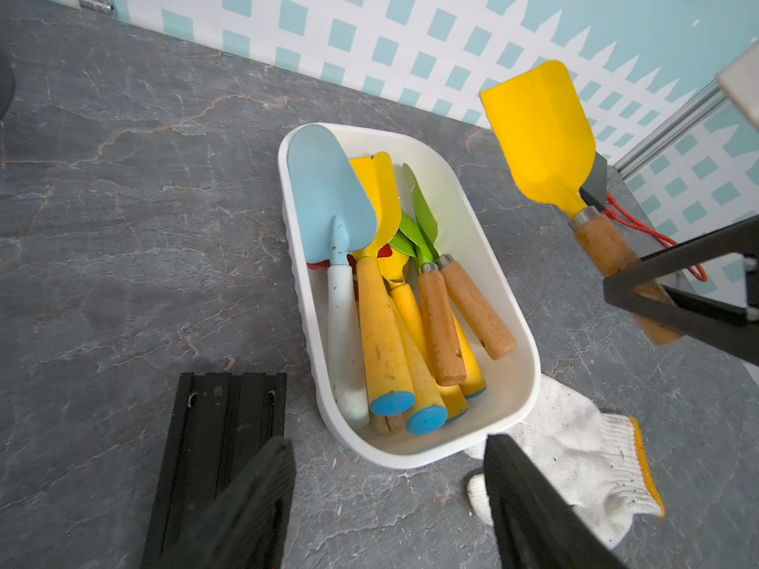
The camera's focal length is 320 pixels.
The up/down move of the end effector in its own frame that lines it up with the white smooth plastic rectangular tub @ (459, 216) is 0.1 in up.
The white smooth plastic rectangular tub @ (459, 216) sits 11.3 in from the camera.
The horizontal offset in the image from the tool tip to the white smooth plastic rectangular tub @ (459, 216) is 2.7 in to the right.
